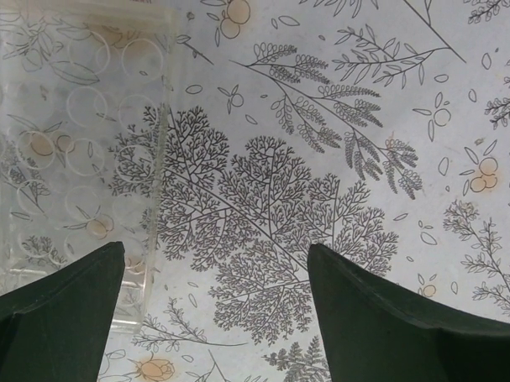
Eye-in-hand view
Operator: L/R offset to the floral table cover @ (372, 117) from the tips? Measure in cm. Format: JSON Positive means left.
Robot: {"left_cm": -7.3}
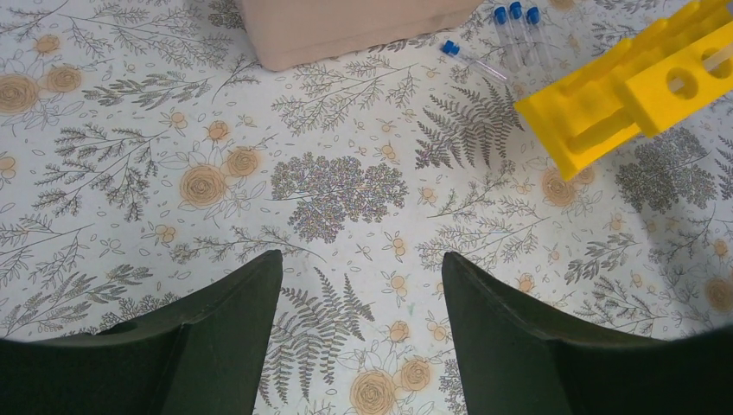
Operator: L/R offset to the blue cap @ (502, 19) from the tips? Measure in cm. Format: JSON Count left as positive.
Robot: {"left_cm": -16.4}
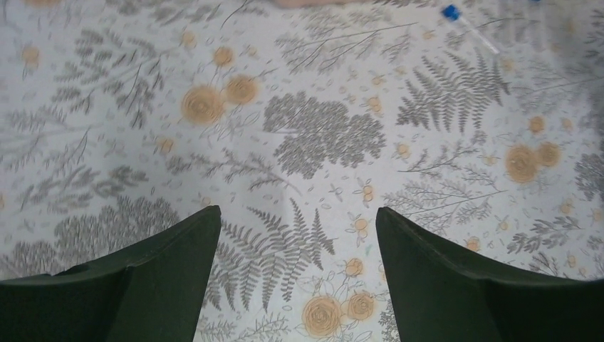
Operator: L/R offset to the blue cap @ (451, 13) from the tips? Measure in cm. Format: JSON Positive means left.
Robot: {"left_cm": -17.5}
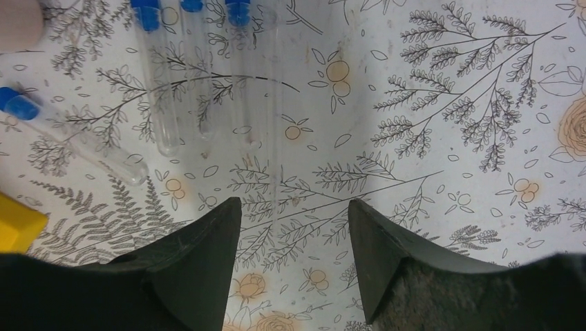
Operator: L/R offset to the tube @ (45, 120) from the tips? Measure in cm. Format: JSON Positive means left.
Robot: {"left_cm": 14.0}
